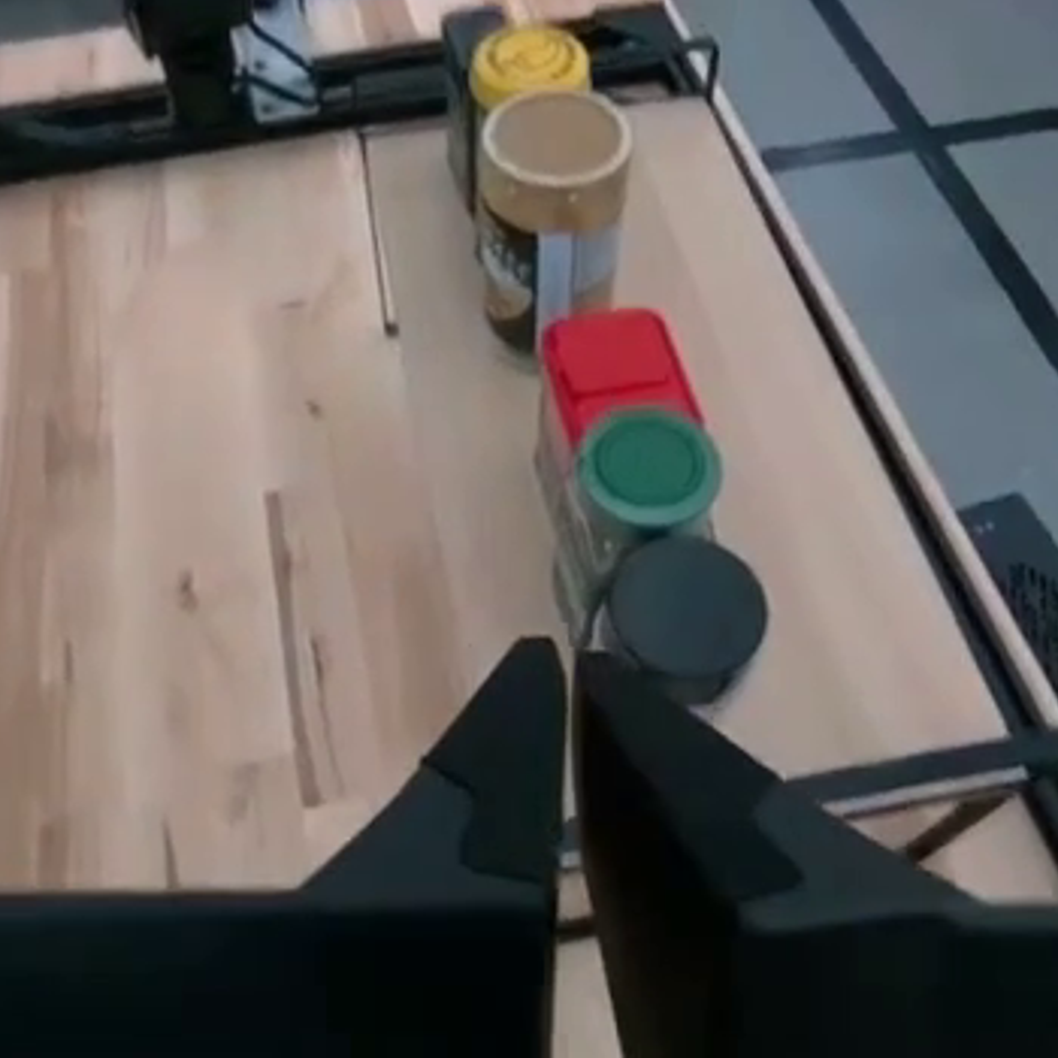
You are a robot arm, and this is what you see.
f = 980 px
<question>Edge to edge, how wide is the round dark lid @ (684, 600)? [mm]</question>
<answer>44 mm.</answer>
<question>How much distance lies between the green-lidded jar @ (642, 488) and the round dark lid @ (684, 600), point to point? [mm]</question>
<answer>41 mm.</answer>
